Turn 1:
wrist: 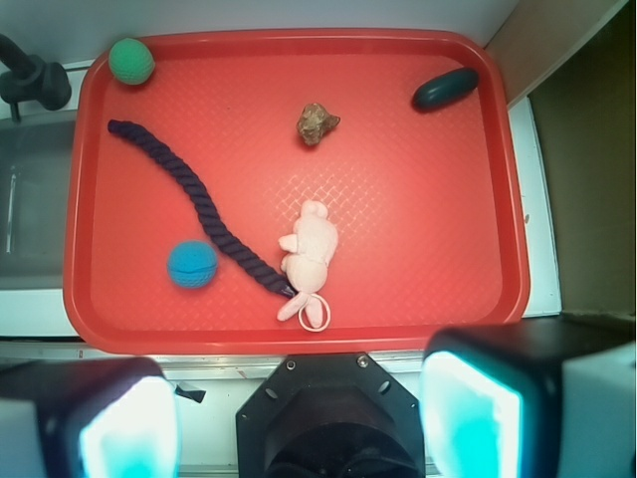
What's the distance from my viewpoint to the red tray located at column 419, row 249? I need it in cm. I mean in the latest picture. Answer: 29.9 cm
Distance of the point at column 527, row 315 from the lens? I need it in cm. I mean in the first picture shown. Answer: 29.8 cm
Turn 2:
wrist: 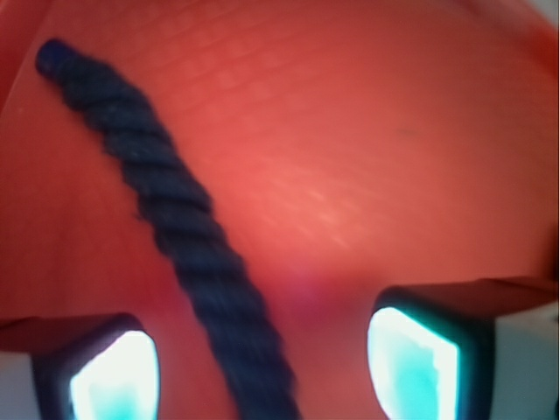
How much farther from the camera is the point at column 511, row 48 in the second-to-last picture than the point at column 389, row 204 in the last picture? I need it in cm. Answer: 19.3 cm
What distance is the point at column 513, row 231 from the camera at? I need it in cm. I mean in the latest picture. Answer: 9.9 cm
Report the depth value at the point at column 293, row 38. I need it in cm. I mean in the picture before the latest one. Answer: 30.3 cm
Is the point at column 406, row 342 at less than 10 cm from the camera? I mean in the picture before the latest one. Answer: No
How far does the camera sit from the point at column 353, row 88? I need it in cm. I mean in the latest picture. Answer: 9.6 cm
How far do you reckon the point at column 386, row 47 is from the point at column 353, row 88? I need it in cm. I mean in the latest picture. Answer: 2.0 cm
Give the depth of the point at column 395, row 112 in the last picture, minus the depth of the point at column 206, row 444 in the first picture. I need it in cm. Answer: -18.3 cm
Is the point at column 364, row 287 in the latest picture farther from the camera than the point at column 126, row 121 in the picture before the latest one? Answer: No
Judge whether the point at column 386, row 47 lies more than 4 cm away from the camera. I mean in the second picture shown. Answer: Yes
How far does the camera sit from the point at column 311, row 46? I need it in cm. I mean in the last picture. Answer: 9.6 cm
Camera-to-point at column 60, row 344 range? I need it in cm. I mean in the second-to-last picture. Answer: 28.6 cm
